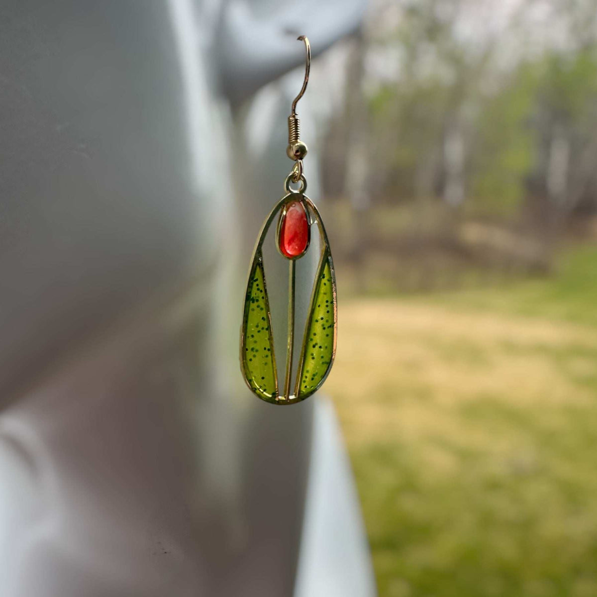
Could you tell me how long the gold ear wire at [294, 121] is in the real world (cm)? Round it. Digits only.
2
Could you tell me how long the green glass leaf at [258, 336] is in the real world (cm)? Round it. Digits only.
2
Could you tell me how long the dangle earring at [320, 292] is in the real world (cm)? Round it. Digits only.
5
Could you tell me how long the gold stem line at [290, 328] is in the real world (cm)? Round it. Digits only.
2
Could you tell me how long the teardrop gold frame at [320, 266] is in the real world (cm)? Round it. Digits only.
3
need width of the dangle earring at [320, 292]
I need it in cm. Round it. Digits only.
1
